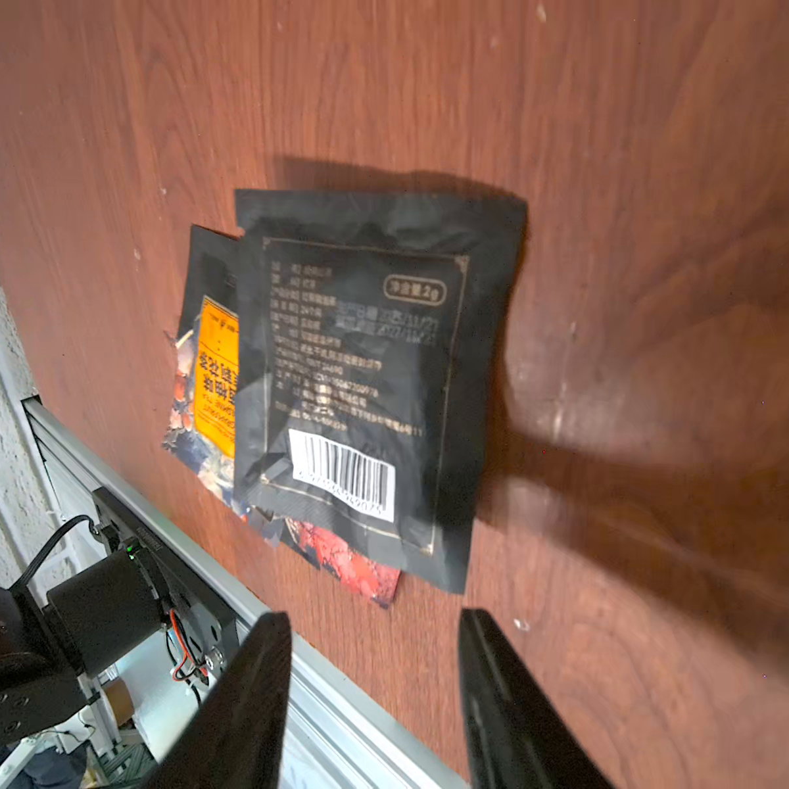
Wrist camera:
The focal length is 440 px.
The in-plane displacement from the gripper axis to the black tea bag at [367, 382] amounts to 4 mm left and 40 mm up.
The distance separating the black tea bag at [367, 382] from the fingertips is 55 mm.
